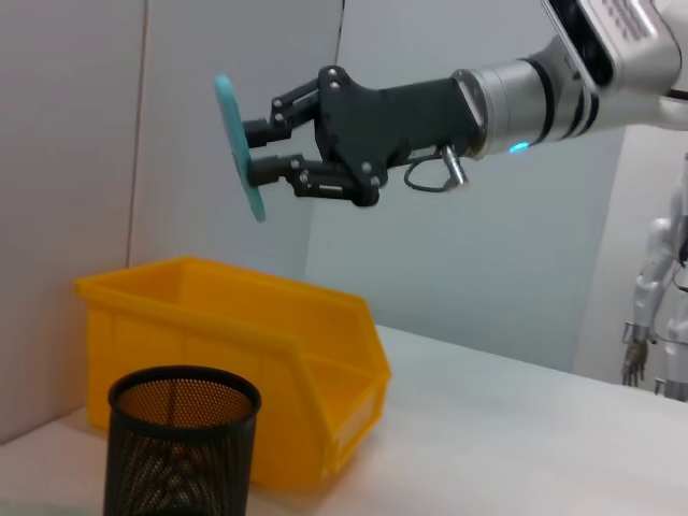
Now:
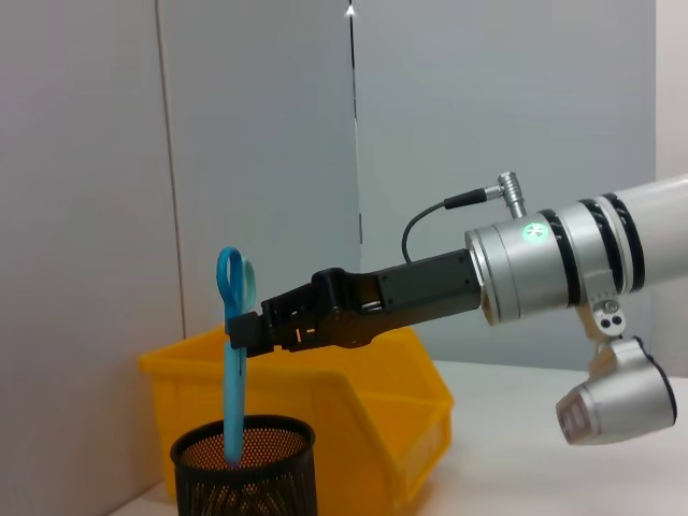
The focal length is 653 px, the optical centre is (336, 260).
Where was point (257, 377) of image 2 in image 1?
[203, 326]
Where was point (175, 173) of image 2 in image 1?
[146, 90]
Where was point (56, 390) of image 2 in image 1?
out of view
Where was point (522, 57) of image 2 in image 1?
[516, 38]
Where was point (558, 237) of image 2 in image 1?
moved
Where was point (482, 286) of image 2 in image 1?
moved
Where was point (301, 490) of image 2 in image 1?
[239, 454]
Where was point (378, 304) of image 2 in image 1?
moved
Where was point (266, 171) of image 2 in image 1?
[238, 104]
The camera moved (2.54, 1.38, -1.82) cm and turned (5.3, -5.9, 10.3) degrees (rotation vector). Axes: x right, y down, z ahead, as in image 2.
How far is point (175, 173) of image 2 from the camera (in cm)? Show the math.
Same point in image 1: (146, 90)
Lens distortion: small
Without the rotation = (146, 90) rotated by (-5.3, 5.9, -10.3) degrees = (199, 185)
Shift in x = 199 − 175 = 24 px
Pixels from centre = 199 − 336 = -137 px
Depth = (focal length × move right − pixels from centre × move ahead) ÷ shift = (653 × 2.54 − (-137) × (-1.82)) ÷ 24 = (1658.62 − 249.34) ÷ 24 = 1409.28 ÷ 24 = 58.7 cm
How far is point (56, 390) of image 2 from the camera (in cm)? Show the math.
Same point in image 1: out of view, so can't triangulate
Depth ≈ 47.7 cm
